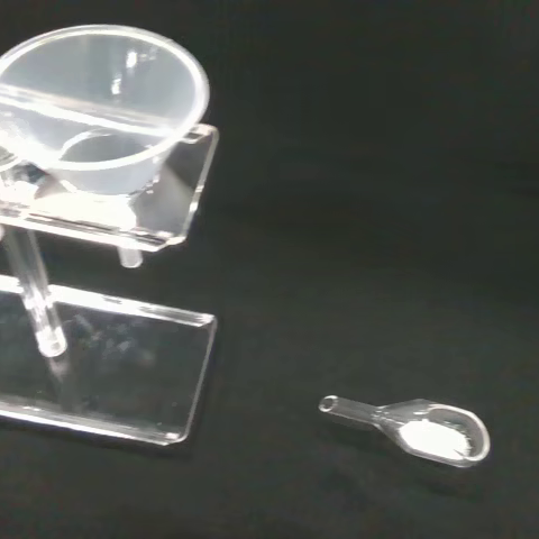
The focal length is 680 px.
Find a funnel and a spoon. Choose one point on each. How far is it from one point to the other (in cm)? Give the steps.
Funnel: pixel (98, 106), depth ≈ 32.5 cm
Spoon: pixel (425, 428), depth ≈ 43.9 cm
Gap across the image ≈ 25.2 cm
Depth gap = 43.9 - 32.5 = 11.4 cm
Total distance = sqrt(gap across the image^2 + depth gap^2) = sqrt(25.2^2 + 11.4^2) = 27.7 cm
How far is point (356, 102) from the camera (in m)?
0.656
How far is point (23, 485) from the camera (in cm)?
40.2
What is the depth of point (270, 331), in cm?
48.5
